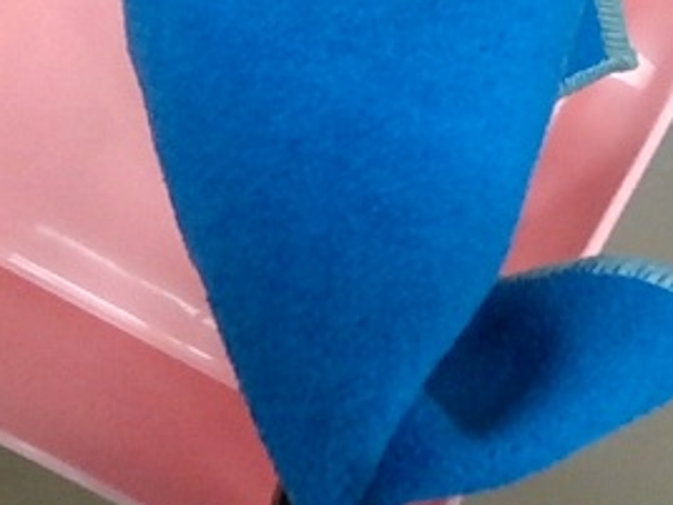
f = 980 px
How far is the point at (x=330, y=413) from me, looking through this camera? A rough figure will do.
about 13 centimetres
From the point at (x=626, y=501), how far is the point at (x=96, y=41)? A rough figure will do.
about 26 centimetres
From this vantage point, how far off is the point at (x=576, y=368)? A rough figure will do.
about 14 centimetres
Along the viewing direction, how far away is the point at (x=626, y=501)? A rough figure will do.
about 38 centimetres
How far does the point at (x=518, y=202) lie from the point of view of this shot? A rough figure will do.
about 14 centimetres
